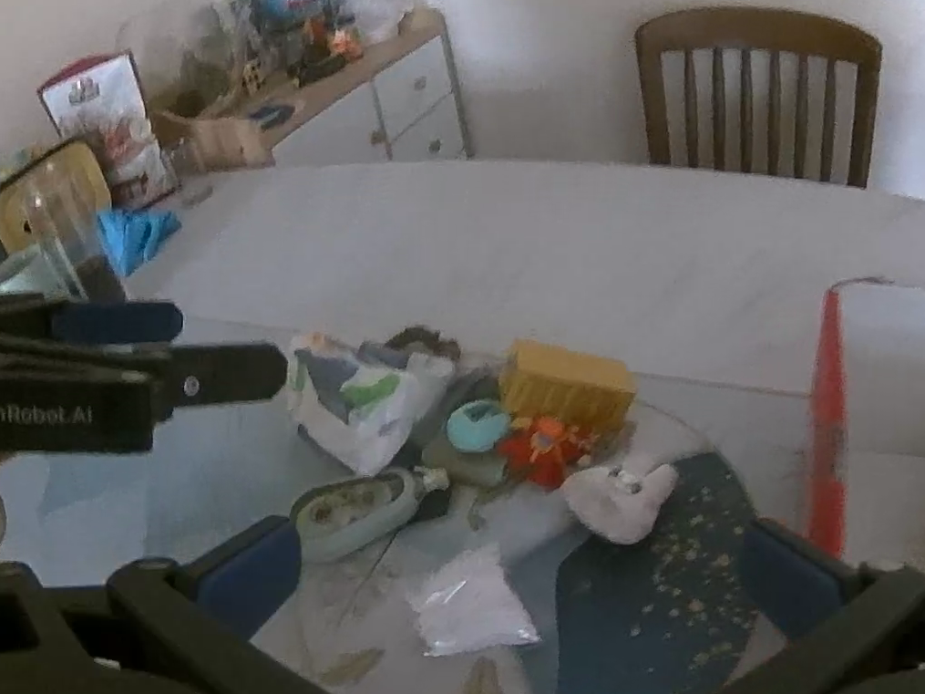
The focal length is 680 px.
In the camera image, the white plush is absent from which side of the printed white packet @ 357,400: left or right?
left

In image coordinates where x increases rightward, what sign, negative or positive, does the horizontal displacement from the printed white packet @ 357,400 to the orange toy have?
positive

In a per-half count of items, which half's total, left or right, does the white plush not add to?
left

